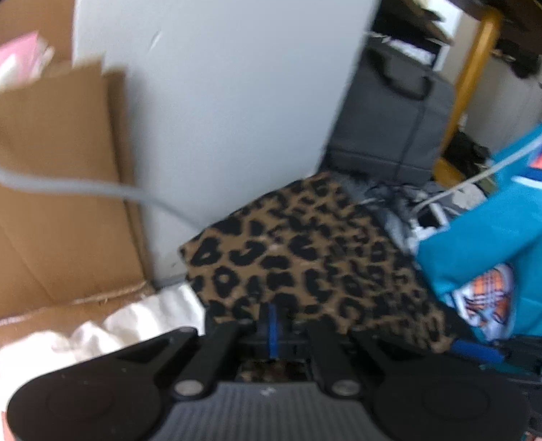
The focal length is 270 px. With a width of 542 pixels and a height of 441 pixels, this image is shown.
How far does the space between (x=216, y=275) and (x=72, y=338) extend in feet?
0.456

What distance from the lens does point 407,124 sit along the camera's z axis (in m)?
0.475

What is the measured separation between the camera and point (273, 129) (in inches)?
8.70

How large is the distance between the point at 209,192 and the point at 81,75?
0.145 metres

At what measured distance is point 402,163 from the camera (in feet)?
1.725

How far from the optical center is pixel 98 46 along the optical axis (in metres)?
0.105

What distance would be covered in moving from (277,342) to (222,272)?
9.6 cm

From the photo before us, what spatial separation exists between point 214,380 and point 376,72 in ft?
1.714

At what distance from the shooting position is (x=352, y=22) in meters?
0.180

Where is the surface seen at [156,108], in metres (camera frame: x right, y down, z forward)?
(-0.074, -0.075, 0.154)

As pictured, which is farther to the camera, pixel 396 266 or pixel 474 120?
pixel 474 120

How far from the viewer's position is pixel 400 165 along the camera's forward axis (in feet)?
1.726

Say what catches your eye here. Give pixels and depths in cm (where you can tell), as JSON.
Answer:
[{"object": "cardboard box", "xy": [60, 238], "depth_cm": 15.8}, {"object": "teal jersey", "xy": [504, 237]}, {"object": "leopard-print garment", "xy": [306, 251], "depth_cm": 20.4}]

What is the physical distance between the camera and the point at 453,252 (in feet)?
0.766

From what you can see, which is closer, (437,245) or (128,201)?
(128,201)

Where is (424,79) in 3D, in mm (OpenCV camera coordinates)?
(320, -307, 441)

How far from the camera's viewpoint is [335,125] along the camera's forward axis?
462 millimetres

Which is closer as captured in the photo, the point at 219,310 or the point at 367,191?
the point at 219,310
